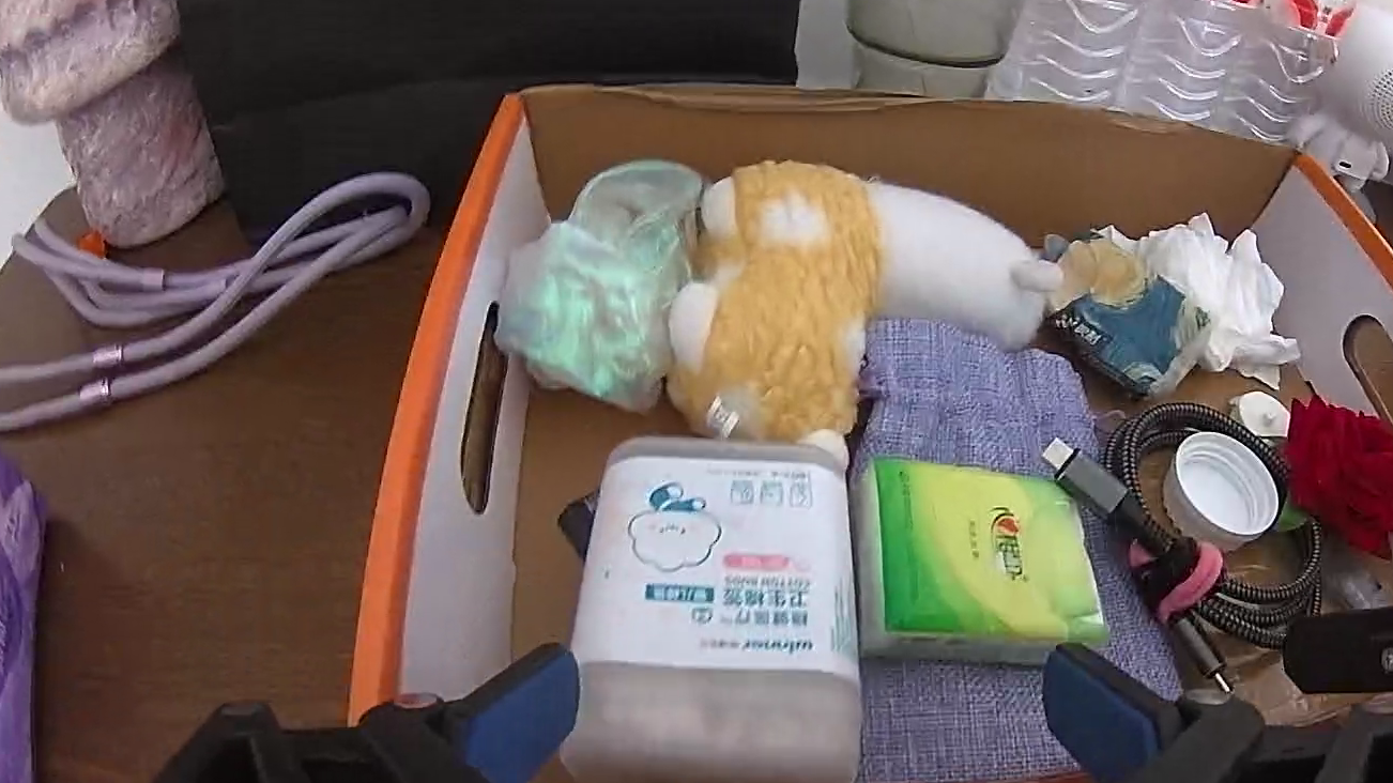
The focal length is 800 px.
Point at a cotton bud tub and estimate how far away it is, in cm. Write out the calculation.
Pixel: (721, 590)
Endpoints: (574, 616), (855, 620)
Size in pixels = sqrt((855 - 574)^2 + (620 - 616)^2) = 281 px
Real size: about 6.1 cm
Depth = focal length * real size / size in pixels = 800 * 6.1 / 281 = 17.4 cm
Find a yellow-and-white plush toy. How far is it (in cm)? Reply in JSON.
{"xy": [785, 302], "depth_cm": 21.5}
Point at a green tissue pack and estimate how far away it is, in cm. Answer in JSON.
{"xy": [973, 558], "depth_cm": 19.5}
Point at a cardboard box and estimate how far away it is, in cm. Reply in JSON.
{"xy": [422, 409], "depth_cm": 16.0}
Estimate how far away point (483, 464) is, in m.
0.200
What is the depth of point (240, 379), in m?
0.246
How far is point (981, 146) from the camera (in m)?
0.278
